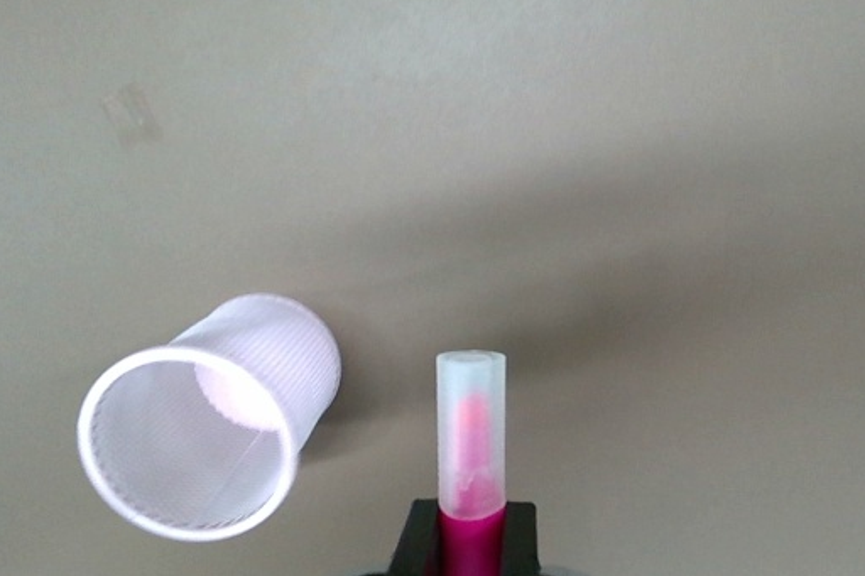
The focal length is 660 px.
1. Suppose you stand behind the camera facing the same way. Which shoulder, right or left, is the pink cup closer to?
left
2. If this photo were printed as a transparency, would the pink cup appear on the right or left when viewed face-up?
left
